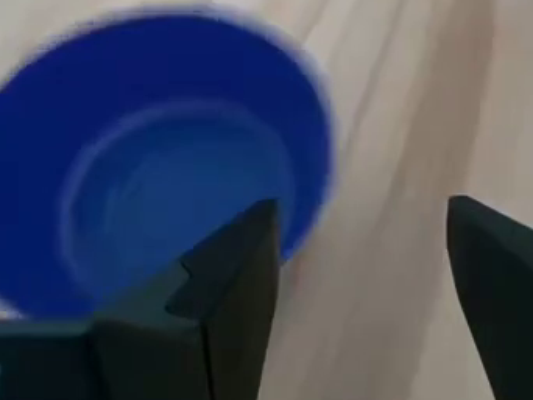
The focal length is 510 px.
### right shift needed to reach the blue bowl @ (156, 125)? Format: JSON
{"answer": false}

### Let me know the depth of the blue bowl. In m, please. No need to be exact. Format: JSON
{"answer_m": 0.22}

